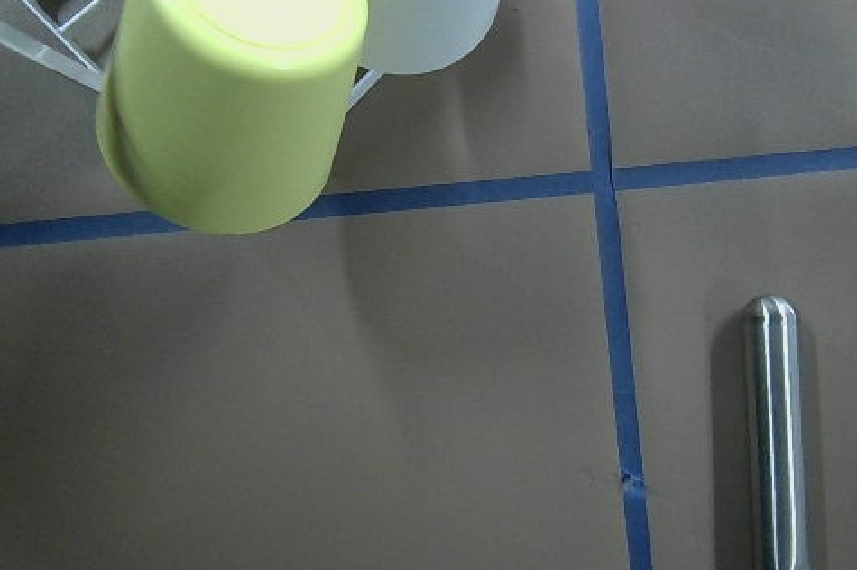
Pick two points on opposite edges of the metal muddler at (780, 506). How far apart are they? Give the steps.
Actual size: about 2.1 cm
Edge pixels: (752, 508), (803, 506)
Apparent size = sqrt((803 - 752)^2 + (508 - 506)^2) = 51 px
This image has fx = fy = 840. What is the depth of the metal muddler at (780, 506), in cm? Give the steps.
Depth = focal length * actual size / apparent size = 840 * 2.1 / 51 = 34.6 cm
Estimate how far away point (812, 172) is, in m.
0.37
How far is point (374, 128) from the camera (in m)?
0.36
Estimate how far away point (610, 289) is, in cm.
36.7
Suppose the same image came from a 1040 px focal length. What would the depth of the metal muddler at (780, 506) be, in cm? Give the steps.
Depth = focal length * actual size / apparent size = 1040 * 2.1 / 51 = 42.8 cm
